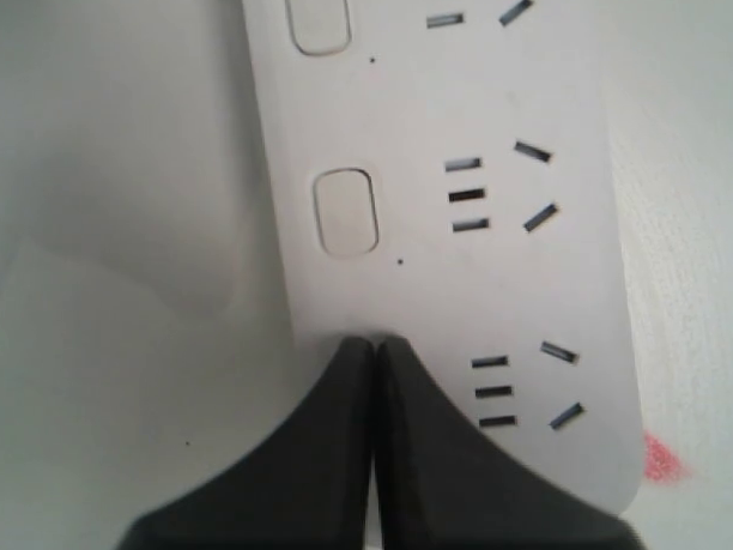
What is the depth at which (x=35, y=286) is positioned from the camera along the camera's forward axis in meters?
0.143

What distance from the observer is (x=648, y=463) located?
0.472 feet

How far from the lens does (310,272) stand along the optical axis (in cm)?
12.2

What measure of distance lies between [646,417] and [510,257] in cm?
5.6

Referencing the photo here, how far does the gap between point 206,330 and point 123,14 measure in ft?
0.246

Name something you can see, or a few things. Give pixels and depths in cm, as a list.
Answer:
- strip (466, 273): 12.2 cm
- bare switch (346, 212): 12.1 cm

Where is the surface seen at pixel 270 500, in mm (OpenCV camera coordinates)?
(-10, 23, 62)

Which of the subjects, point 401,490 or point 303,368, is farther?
point 303,368

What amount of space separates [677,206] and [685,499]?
7.0 cm

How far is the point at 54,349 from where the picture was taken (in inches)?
5.69

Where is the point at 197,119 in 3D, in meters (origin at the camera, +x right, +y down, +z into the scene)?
(-0.039, -0.036, 0.136)

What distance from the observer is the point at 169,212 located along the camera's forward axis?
13.9 centimetres

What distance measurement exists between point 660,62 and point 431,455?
0.107 m

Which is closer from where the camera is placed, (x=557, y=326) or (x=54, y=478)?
(x=557, y=326)

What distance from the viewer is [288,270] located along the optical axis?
12.2 centimetres

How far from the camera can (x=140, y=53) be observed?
13.4 centimetres

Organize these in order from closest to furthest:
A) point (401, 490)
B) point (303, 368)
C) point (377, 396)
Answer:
point (401, 490)
point (377, 396)
point (303, 368)

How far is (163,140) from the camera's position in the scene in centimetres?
13.7
